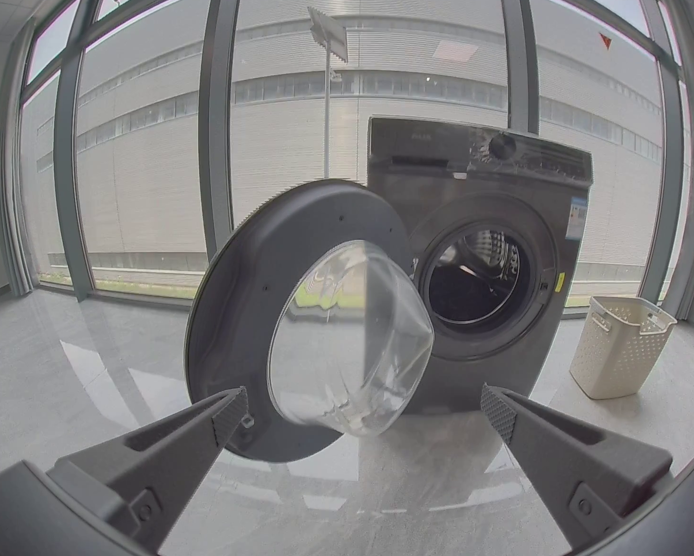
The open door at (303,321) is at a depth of 29.5 cm.
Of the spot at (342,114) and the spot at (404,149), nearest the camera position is the spot at (404,149).
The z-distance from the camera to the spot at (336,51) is 88.7 cm.
